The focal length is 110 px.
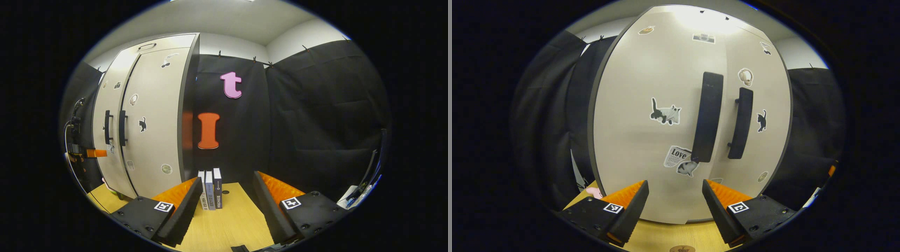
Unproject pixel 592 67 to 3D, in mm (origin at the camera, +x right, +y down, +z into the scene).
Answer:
(-659, -547, 576)

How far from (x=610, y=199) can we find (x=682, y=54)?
26.4 centimetres

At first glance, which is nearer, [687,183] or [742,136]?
[742,136]

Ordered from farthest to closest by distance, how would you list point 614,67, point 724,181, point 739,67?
point 724,181
point 739,67
point 614,67

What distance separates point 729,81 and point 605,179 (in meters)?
0.350

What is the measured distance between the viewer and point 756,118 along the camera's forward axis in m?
0.199

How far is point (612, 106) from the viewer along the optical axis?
16.9 cm

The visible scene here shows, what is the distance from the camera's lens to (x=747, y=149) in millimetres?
207

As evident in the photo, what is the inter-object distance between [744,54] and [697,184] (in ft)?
1.200

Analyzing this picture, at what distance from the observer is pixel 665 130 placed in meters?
0.183

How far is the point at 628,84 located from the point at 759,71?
302 mm

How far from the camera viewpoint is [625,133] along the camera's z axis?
0.584ft

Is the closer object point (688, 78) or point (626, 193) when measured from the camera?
point (626, 193)

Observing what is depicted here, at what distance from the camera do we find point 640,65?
163 millimetres

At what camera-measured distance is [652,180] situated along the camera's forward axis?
7.76 inches

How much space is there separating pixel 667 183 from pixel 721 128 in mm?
161

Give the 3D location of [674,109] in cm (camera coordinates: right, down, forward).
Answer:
(-0.2, -3.4, 17.9)

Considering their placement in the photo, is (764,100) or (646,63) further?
(764,100)

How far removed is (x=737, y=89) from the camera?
18.7cm

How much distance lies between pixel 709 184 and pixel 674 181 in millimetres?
100

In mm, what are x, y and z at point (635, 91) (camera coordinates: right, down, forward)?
(-66, -69, 169)

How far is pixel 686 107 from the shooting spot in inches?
7.11

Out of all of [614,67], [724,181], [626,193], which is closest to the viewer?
[626,193]
